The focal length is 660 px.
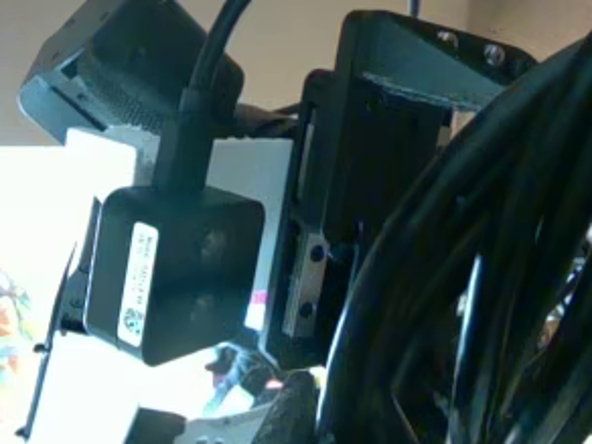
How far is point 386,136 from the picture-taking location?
0.205 meters

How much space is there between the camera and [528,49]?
2.226 feet

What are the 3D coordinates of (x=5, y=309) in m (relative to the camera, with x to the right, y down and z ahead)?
(-1.070, 0.316, 2.556)

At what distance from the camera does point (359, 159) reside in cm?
20.2

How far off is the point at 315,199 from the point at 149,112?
0.073 meters

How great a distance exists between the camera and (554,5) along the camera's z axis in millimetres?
608

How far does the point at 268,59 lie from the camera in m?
0.894

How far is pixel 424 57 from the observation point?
0.183 meters

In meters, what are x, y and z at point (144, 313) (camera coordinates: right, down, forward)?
(-0.037, 0.022, 0.171)

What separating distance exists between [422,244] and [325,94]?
12.1 centimetres

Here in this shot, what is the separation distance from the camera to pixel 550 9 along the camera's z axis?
61.8cm

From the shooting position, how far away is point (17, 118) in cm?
91.7

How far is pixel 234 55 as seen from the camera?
89.0cm

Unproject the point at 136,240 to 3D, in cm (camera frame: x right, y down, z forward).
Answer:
(-3.9, 0.4, 16.8)
